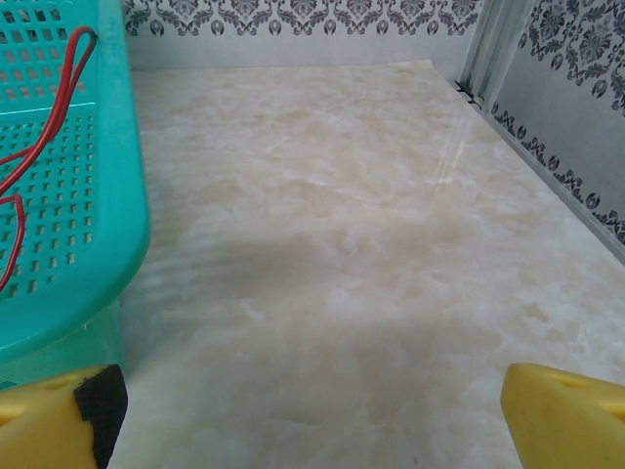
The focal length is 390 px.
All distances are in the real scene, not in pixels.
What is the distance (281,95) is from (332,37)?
103 millimetres

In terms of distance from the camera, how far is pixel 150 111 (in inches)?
13.68

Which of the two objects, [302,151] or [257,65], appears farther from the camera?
[257,65]

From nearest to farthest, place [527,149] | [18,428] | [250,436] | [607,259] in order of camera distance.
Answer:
1. [18,428]
2. [250,436]
3. [607,259]
4. [527,149]

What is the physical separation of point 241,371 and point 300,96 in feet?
0.950

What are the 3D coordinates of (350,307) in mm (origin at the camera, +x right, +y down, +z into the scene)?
(20, 38, 211)

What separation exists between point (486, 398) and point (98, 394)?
165 millimetres

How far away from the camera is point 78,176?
27.1cm

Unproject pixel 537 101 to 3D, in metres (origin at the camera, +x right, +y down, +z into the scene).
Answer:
(0.238, -0.145, 0.402)

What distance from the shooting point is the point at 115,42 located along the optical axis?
0.185 metres

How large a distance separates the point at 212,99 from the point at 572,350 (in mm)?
348

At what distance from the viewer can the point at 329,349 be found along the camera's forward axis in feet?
0.631

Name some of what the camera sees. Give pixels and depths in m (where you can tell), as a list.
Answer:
- patterned wall (294, 15): 0.400 m
- teal basket (122, 176): 0.113 m
- red cable (67, 93)

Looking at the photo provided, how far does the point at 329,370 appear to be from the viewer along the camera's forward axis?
0.605 feet

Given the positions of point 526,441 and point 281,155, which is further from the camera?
point 281,155

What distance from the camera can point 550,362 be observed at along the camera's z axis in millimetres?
194

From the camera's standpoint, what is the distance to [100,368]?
3.46 inches

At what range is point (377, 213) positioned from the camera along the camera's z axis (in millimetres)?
267
